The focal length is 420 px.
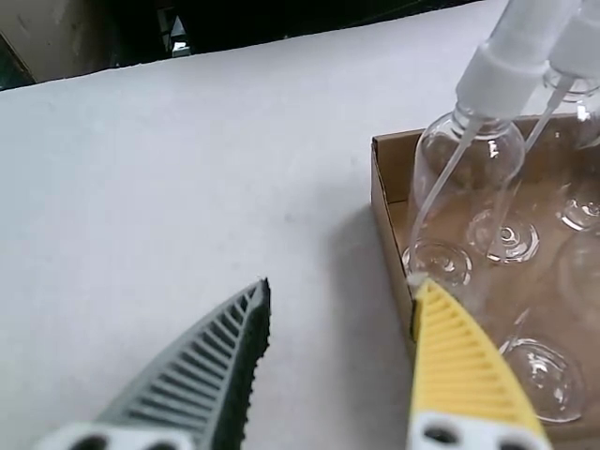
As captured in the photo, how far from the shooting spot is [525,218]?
0.243 m

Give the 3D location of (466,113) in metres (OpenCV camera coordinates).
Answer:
(0.064, -0.043, 0.163)

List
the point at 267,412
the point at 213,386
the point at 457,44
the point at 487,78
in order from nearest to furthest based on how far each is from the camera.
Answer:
1. the point at 213,386
2. the point at 487,78
3. the point at 267,412
4. the point at 457,44

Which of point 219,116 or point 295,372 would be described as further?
point 219,116

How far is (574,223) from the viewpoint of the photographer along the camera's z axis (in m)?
0.241

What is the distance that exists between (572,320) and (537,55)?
133 millimetres

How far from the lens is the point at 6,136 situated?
0.355m

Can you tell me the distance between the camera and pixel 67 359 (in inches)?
8.63

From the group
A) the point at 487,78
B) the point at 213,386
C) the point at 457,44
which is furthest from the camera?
the point at 457,44

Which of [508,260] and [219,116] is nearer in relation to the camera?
[508,260]

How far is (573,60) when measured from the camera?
6.42 inches

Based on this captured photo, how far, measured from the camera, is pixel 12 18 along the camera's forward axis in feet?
2.917

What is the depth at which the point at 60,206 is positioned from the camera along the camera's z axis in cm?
29.4

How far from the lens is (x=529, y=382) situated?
0.188 metres

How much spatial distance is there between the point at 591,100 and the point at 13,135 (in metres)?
0.405

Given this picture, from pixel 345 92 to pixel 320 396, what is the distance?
0.800 feet

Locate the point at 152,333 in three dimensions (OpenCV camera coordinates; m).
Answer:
(-0.078, 0.056, 0.224)

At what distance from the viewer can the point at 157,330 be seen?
0.225 m

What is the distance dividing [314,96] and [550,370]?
25.4 cm

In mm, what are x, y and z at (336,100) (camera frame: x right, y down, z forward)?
(29, -101, 342)

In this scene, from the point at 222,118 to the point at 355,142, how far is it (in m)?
0.111

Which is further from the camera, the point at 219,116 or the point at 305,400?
the point at 219,116

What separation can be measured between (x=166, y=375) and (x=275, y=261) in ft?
0.513
